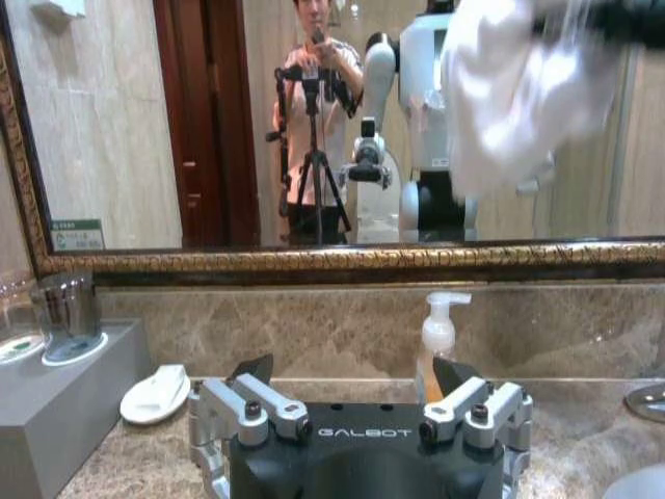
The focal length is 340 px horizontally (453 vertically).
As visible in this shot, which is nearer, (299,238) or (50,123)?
(50,123)

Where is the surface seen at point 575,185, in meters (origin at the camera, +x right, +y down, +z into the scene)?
(1.696, -0.352, 2.391)

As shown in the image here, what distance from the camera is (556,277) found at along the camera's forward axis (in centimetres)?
51.4

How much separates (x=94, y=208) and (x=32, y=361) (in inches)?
15.62

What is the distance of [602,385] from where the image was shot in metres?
0.529

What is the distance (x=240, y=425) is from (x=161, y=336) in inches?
21.65

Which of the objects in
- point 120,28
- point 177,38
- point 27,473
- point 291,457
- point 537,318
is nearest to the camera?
point 291,457

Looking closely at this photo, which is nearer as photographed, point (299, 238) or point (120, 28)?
point (120, 28)

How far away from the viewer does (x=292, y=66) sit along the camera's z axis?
1.488 metres

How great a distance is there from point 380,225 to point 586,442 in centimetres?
201.7

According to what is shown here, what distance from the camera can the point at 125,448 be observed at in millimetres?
475

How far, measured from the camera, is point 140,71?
0.999m

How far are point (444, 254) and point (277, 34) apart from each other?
63.48 inches

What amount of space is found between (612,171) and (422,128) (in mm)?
1712

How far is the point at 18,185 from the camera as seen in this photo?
0.542m

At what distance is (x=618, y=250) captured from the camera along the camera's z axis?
0.491m

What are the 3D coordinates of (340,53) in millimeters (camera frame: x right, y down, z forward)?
(12, -681, 1542)

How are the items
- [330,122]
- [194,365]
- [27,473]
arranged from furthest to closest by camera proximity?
[330,122] > [194,365] > [27,473]

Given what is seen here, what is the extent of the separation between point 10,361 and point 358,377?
1.753ft

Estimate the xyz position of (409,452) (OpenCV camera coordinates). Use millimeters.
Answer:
(24, 50, 111)

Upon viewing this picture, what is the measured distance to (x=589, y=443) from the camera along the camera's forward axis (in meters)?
0.442

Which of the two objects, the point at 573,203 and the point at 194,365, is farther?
the point at 573,203

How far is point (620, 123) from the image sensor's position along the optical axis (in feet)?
6.594
